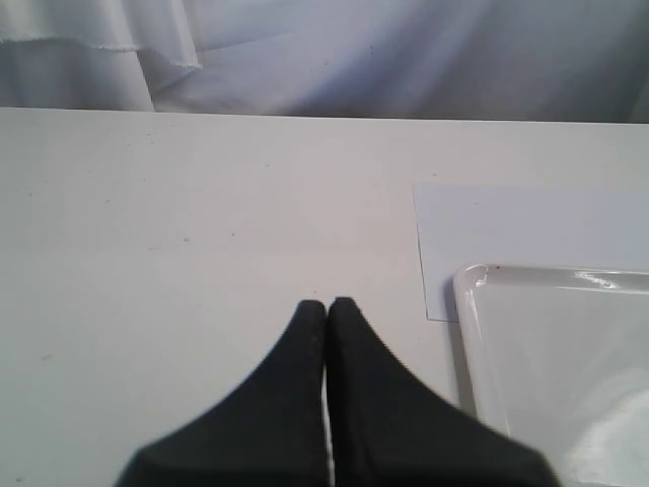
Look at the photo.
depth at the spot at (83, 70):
82.2 cm.
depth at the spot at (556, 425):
30.1 cm.
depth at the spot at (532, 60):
83.0 cm.
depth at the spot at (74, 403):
32.1 cm.
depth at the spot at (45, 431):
30.5 cm.
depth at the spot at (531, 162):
58.2 cm.
